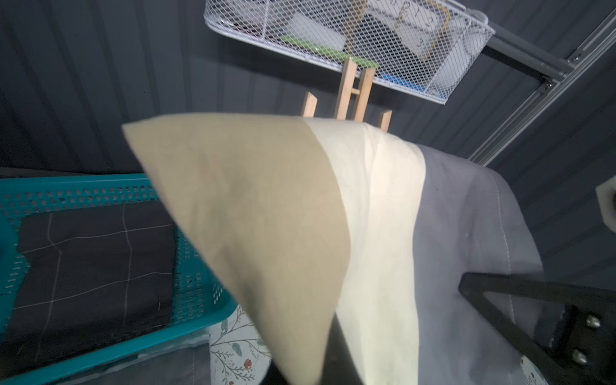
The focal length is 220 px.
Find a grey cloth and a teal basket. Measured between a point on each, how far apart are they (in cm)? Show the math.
Grey cloth: at (471, 234), depth: about 17.7 cm
Teal basket: at (204, 303), depth: about 36.1 cm
Offset in the image plane: about 34.0 cm
Depth offset = 36.1 - 17.7 = 18.4 cm
Straight-line distance = sqrt(offset in the image plane^2 + depth offset^2) = sqrt(34.0^2 + 18.4^2) = 38.7 cm
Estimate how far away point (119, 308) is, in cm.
29.0
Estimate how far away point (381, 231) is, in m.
0.144
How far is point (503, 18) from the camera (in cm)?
41.0
